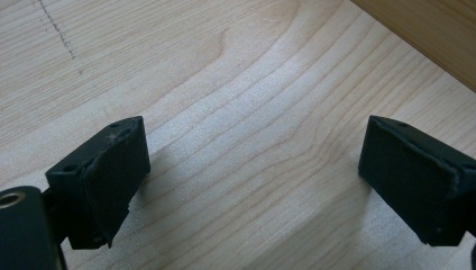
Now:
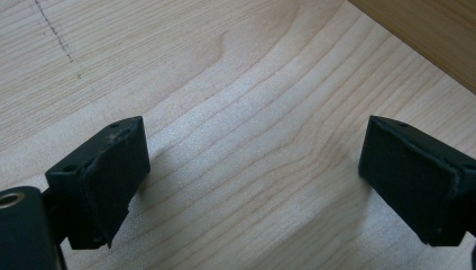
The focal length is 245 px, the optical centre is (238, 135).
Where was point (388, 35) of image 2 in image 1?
[388, 33]
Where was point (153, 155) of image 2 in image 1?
[153, 151]
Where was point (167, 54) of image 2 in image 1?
[168, 51]
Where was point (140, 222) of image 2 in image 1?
[141, 216]
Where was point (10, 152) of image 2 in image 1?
[13, 146]
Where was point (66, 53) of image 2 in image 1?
[68, 49]
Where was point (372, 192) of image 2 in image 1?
[371, 188]
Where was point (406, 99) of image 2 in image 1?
[406, 96]
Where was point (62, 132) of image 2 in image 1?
[64, 127]
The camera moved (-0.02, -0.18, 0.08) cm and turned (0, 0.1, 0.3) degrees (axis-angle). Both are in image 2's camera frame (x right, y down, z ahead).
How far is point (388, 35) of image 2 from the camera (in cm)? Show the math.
Same point in image 1: (388, 33)
Lens distortion: small
Without the rotation = (388, 33) rotated by (0, -0.1, -0.3) degrees = (387, 32)
Parallax in y = 32 - 35 = -3 px, too small to triangulate
Depth: about 12.7 cm
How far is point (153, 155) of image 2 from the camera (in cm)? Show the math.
Same point in image 1: (153, 151)
Lens distortion: small
Without the rotation = (153, 151) rotated by (0, -0.1, -0.3) degrees = (153, 151)
Parallax in y = 151 - 155 = -4 px, too small to triangulate
Depth: about 10.0 cm
